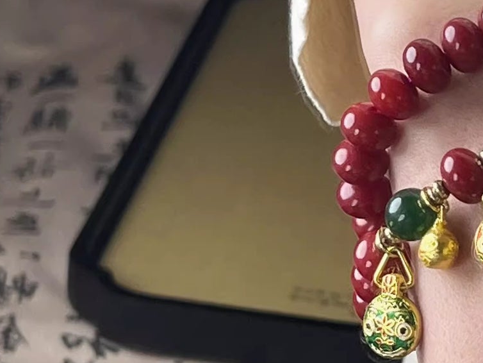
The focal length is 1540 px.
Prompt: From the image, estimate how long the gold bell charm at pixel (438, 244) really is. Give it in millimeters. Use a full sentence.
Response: Lengthwise, the gold bell charm at pixel (438, 244) comes in at around 11 millimeters.

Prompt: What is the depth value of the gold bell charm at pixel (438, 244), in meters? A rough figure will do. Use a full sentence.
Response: In this image, the depth of the gold bell charm at pixel (438, 244) is roughly 0.28 meters.

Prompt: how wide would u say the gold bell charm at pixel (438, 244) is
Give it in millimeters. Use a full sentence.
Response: The gold bell charm at pixel (438, 244) measures 7 millimeters across.

